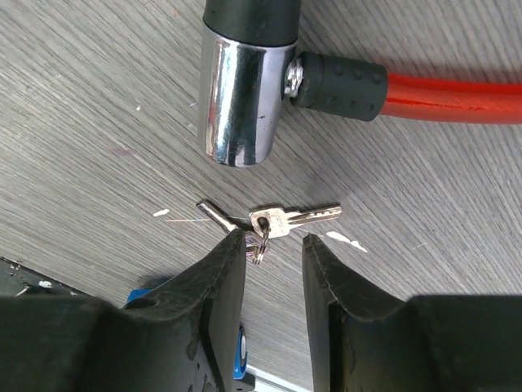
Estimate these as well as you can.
A graduated filter darkens the photo progressively toward its bottom edge. Which of the small key at (284, 220) or the chrome cylinder at (243, 69) gets darkened more?
A: the chrome cylinder
B: the small key
B
Reading the photo row by row from the bottom, which of the chrome cylinder at (243, 69) or the small key at (284, 220) would you reach first?
A: the chrome cylinder
B: the small key
B
